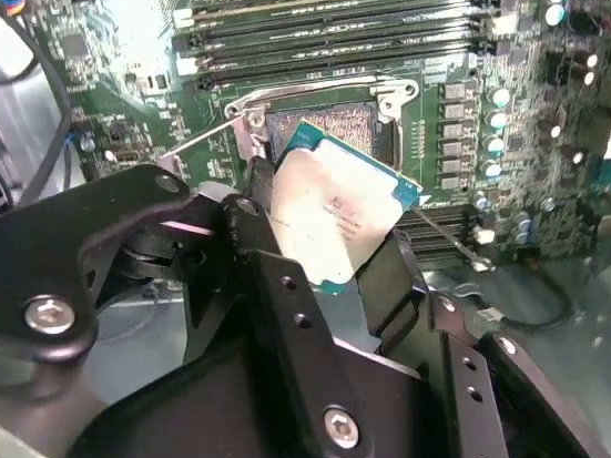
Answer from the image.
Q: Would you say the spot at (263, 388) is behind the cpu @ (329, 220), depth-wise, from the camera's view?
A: Nope.
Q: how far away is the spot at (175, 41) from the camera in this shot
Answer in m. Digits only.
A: 0.205
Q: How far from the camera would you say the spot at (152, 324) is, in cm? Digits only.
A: 28.2
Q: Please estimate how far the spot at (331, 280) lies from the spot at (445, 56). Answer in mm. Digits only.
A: 139
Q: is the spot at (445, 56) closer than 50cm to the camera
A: Yep.
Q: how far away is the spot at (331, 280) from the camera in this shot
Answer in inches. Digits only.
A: 6.2
